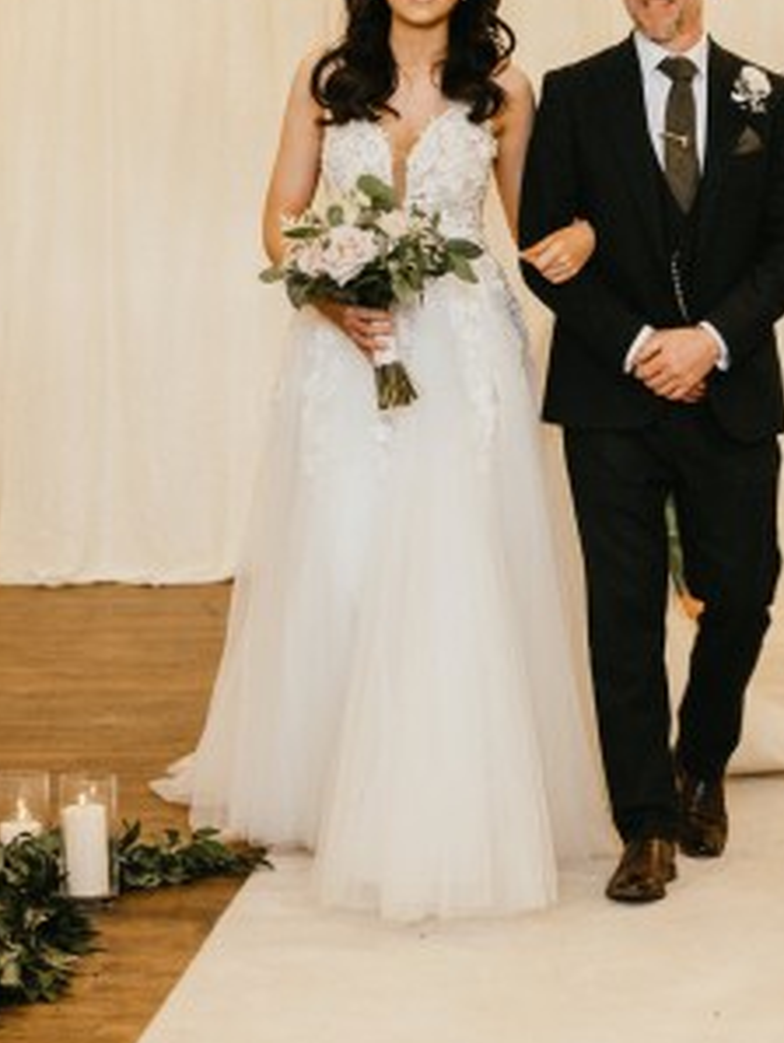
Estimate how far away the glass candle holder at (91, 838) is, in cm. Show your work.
Opposite edges: (88, 775), (84, 903)
Physical span ≈ 19.9 cm
Span in pixels = √((88 − 84)² + (903 − 775)²) = 128 px
Focal length ≈ 2950 px
Distance from the camera = focal length × physical span ÷ span in pixels = 2950 × 19.9 ÷ 128 = 458.6 cm
